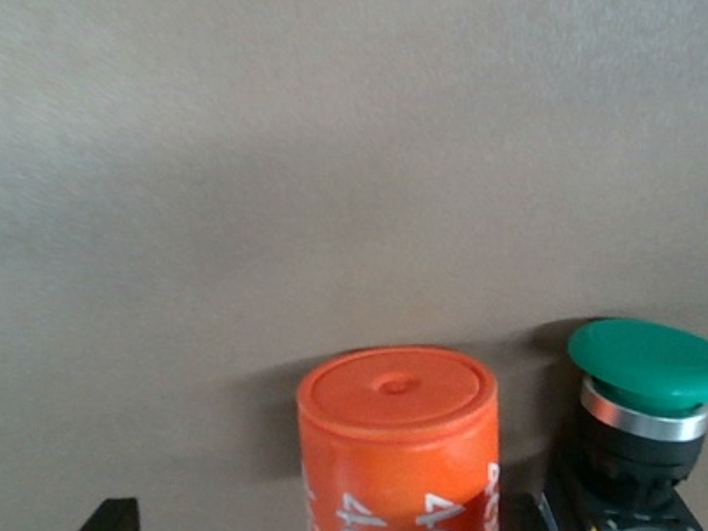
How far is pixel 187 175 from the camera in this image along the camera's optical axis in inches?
6.56

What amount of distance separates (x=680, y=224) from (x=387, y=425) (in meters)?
0.09

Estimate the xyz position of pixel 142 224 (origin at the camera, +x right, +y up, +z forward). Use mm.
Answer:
(-53, 10, 170)

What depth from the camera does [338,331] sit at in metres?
0.18

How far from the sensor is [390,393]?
0.15 metres

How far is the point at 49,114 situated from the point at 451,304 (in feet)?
0.36

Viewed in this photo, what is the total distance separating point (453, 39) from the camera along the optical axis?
0.16 m

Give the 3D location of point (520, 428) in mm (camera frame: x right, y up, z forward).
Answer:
(45, -45, 184)

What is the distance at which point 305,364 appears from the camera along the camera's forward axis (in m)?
0.18

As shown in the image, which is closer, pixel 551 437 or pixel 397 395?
pixel 397 395

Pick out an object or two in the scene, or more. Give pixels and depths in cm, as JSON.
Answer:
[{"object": "green button", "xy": [651, 437], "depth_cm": 15.2}]

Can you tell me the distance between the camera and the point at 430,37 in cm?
15.7

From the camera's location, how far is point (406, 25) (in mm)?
156

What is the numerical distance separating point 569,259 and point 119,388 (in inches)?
4.83

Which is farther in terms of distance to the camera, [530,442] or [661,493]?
[530,442]

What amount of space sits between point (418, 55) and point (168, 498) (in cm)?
13.7

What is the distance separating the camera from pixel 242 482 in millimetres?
189

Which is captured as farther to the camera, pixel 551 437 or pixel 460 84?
pixel 551 437
